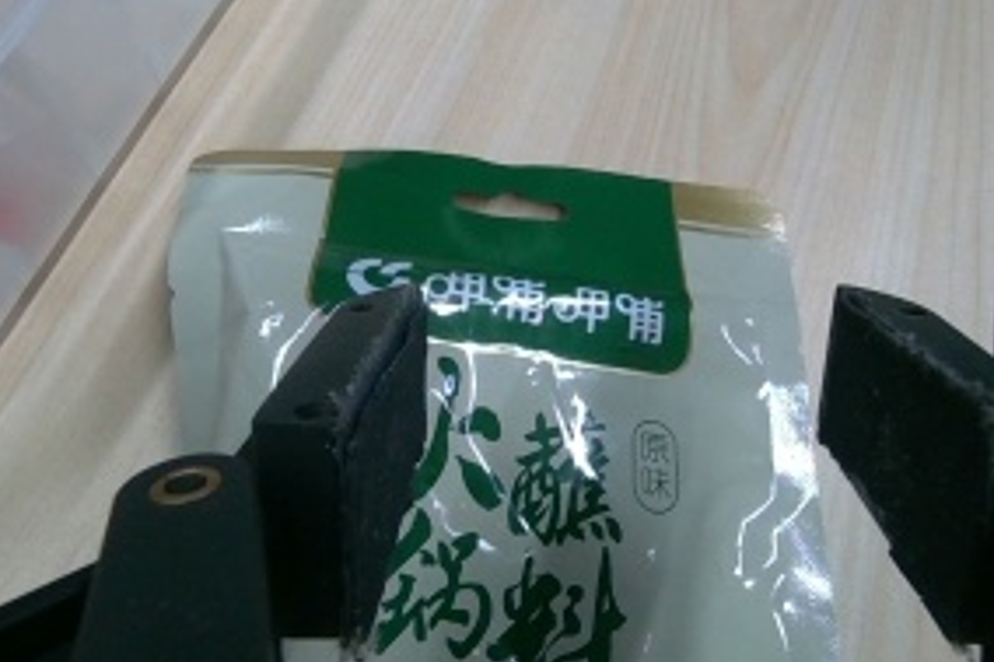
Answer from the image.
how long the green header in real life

7.1 cm or so.

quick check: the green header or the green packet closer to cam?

Should be the green packet.

